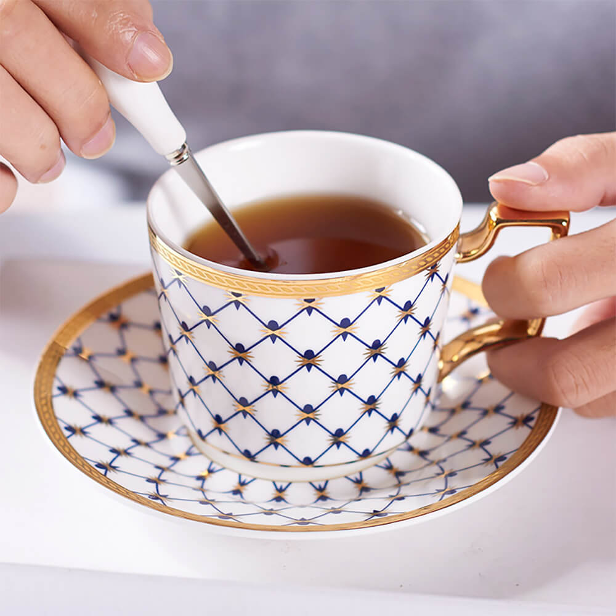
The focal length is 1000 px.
what is distance of the white porcelain teacup at pixel (x=317, y=328) to the camera
Use meters. Answer: 0.25 m
what is distance of the cup rim at pixel (x=286, y=280) to the camera
Use meters. Answer: 0.24 m
what is distance of the gold cup handle at pixel (x=475, y=251) to the camera
Use meters. Answer: 0.28 m
what is distance of the saucer at pixel (x=186, y=485) to the camera
Use meters. Answer: 0.27 m
what is distance of point (x=226, y=192) to the camera
Use meters. Answer: 0.31 m
what is distance of point (x=179, y=201) to the camera
Use meters. Answer: 0.29 m
